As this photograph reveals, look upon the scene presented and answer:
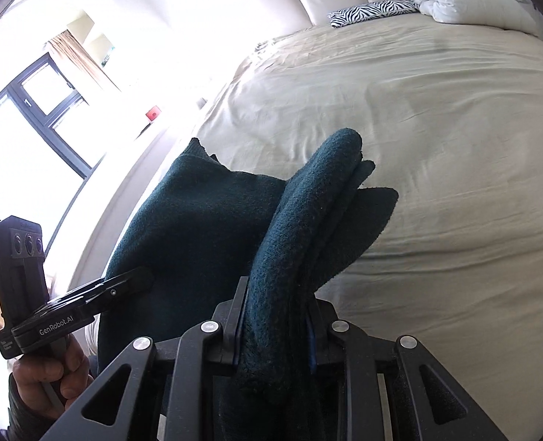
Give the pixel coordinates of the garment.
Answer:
(302,223)

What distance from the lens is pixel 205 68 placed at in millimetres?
1701

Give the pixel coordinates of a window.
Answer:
(33, 134)

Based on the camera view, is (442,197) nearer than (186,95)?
Yes

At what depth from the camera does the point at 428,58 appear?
34.8 centimetres

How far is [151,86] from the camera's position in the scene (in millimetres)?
1572

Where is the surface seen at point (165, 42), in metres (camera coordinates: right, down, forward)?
(-0.899, -1.501, 1.328)

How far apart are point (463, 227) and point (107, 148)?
2.52 m

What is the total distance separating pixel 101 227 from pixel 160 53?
4.693ft

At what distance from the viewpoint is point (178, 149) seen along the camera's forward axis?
664mm

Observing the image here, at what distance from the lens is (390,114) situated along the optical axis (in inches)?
11.88

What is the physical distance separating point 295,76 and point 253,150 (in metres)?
0.36

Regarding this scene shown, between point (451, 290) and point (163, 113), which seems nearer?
point (451, 290)

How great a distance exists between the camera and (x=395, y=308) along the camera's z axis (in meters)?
0.17

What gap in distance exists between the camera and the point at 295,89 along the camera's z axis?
0.52m

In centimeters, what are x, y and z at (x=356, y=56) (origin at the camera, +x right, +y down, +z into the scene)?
(24.7, -48.3, 51.0)

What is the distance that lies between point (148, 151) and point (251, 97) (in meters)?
0.92

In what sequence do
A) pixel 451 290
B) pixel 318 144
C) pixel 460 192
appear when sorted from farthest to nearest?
pixel 318 144, pixel 460 192, pixel 451 290

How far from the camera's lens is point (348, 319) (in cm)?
18.2
